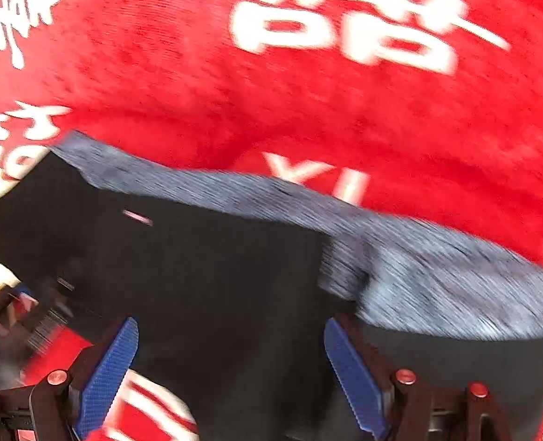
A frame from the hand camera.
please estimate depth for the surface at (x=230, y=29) From the viewpoint of this photo, the surface at (x=230, y=29) is 16.2cm away.
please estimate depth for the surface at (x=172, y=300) From the viewpoint of this photo, the surface at (x=172, y=300) is 23.2cm away.
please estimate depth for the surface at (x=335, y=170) From the viewpoint of this photo, the surface at (x=335, y=170) is 26.1cm away.
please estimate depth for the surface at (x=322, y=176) From the viewpoint of this photo, the surface at (x=322, y=176) is 26.2cm away.
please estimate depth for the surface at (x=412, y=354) From the viewpoint of this photo, the surface at (x=412, y=354) is 18.3cm away.
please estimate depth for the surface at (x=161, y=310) From the viewpoint of this photo, the surface at (x=161, y=310) is 22.8cm away.
